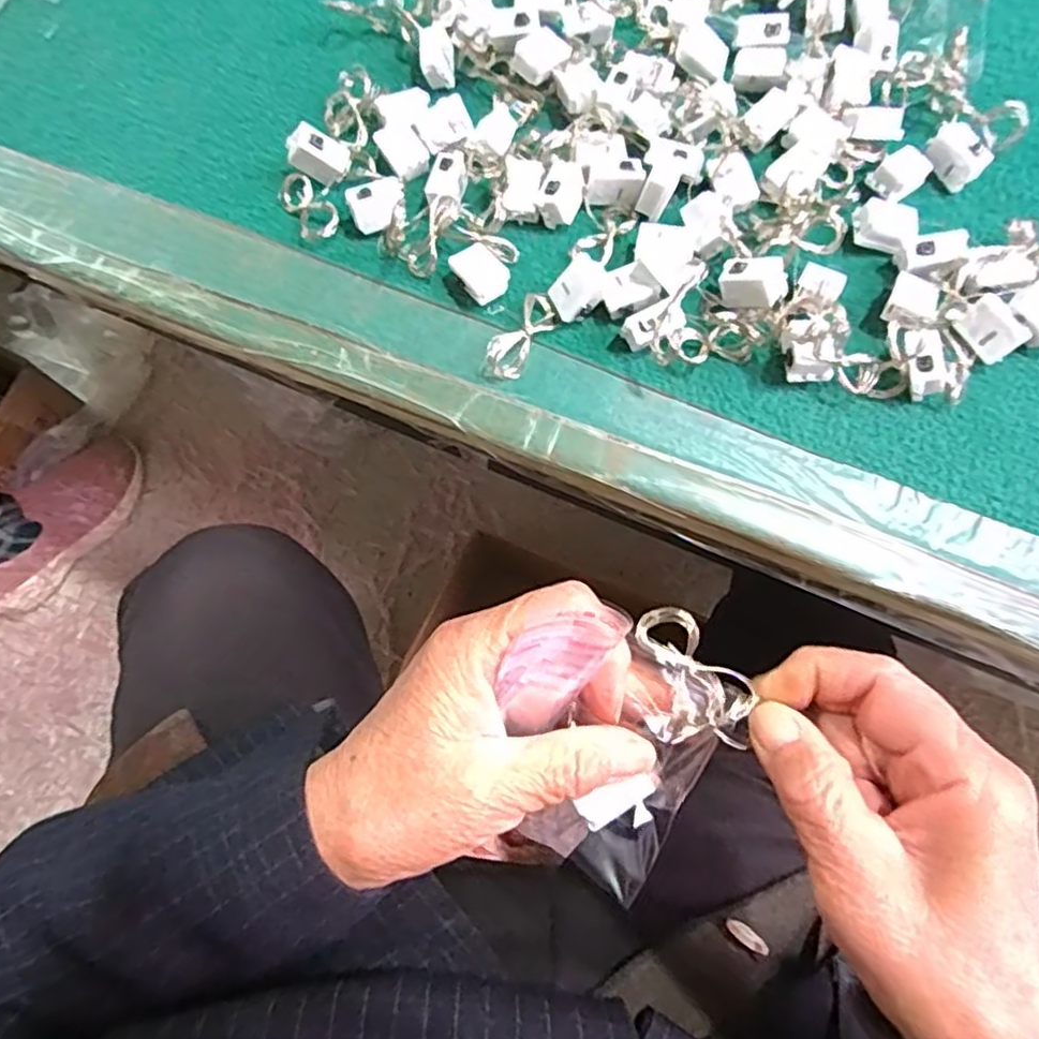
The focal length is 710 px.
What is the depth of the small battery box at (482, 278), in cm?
35.1
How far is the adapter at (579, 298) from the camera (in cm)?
33.9
